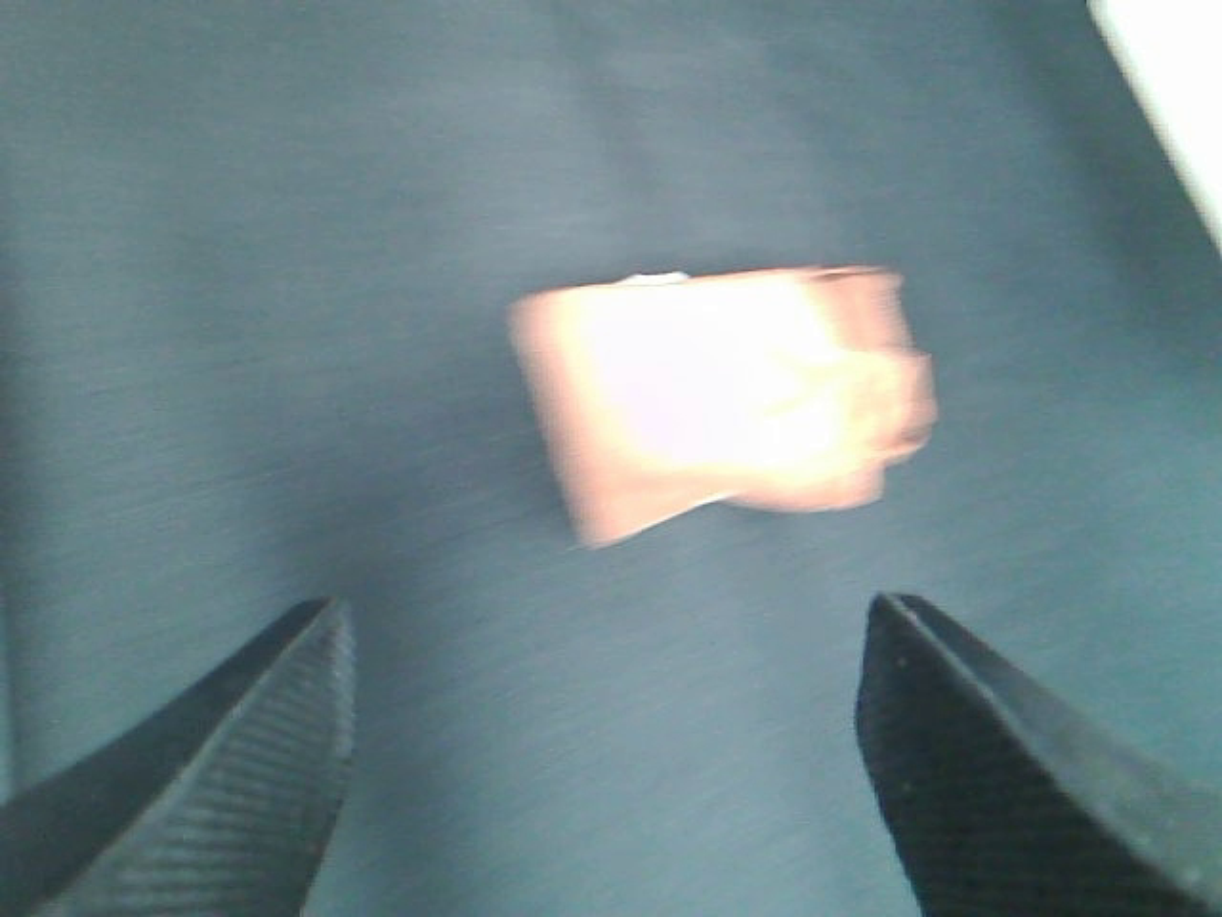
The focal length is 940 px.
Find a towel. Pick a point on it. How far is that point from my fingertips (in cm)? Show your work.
Where the fingertips would meet: at (607, 664), depth ≈ 12.1 cm
Towel: at (728, 400), depth ≈ 45.5 cm
Forward = object depth − fingertip depth = 45.5 − 12.1 = 33.4 cm
Right of the fingertips ≈ 5.9 cm
Down from the fingertips ≈ -4.0 cm
Total distance = √(forward² + right² + down²) = √(33.4² + 5.9² + (-4.0)²) = 34.2 cm
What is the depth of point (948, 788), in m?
0.10
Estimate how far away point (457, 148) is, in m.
0.46
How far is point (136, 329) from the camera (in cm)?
40.7
